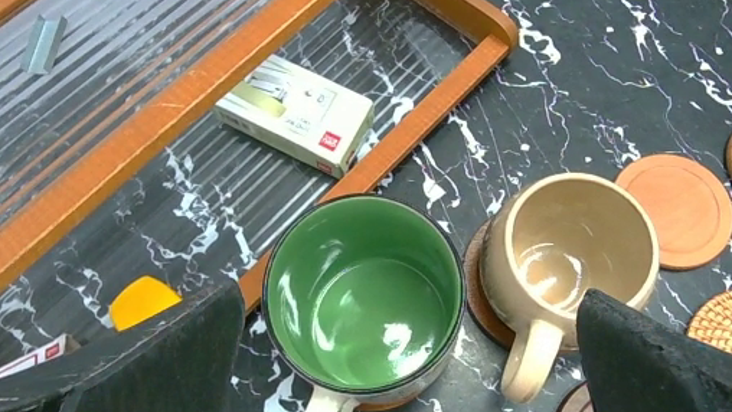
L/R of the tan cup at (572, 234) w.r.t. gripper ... right
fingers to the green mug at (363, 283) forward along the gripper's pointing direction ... 13.6 cm
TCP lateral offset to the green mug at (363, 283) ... left: 3.2 cm
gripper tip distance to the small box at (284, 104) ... 29.3 cm
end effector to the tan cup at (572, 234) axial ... 16.1 cm
